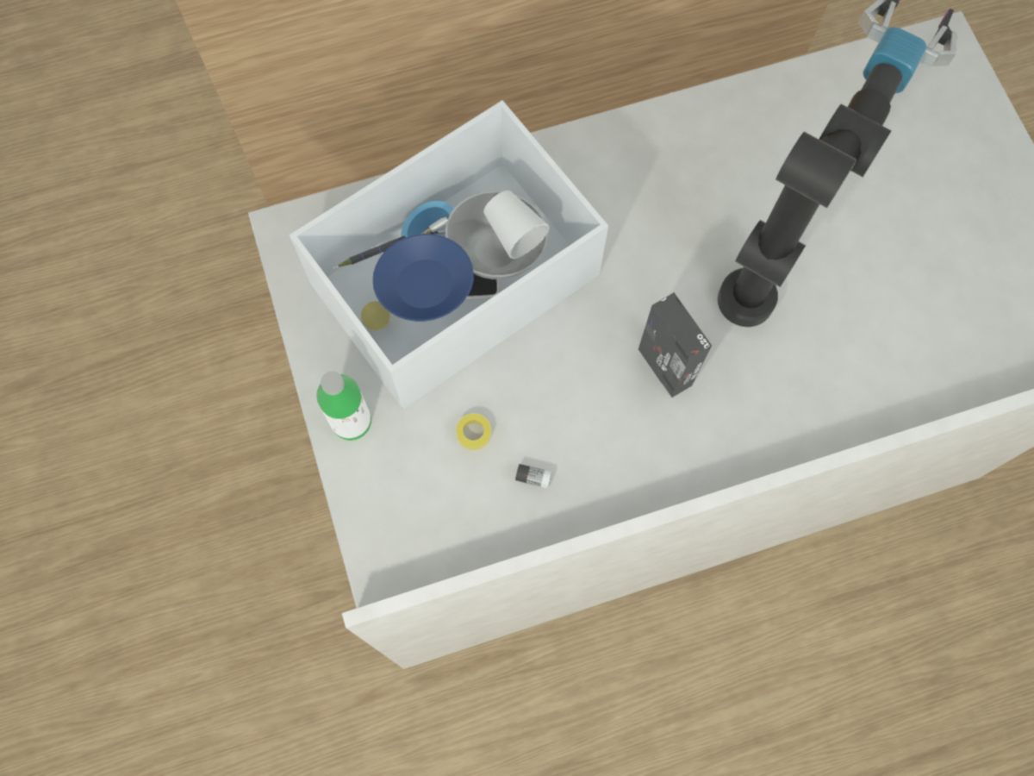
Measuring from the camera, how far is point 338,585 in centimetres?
224.9

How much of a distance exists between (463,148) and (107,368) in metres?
1.173

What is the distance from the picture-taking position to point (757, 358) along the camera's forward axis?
1666mm

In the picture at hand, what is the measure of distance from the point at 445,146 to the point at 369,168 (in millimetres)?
813

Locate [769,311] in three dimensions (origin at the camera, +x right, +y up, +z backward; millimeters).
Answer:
(389, 118, -1654)

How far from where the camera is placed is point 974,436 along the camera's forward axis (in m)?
1.669

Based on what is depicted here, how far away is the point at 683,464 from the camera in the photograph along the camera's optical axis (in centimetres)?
161.1

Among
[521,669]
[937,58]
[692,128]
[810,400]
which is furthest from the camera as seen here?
[521,669]

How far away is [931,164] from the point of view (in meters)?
1.775

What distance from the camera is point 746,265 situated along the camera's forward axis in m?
1.525

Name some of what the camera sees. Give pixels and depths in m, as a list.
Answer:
- box (673, 345): 1.508 m
- plate (423, 278): 1.573 m

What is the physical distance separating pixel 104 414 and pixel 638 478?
133.5 cm

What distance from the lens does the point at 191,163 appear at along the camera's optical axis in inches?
101.04

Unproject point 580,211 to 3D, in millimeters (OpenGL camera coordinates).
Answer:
(94, 262, -1590)

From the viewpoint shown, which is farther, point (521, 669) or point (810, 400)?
point (521, 669)

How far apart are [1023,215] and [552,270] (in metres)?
0.804

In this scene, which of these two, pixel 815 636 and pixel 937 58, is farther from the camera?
pixel 815 636

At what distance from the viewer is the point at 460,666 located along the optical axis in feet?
7.211
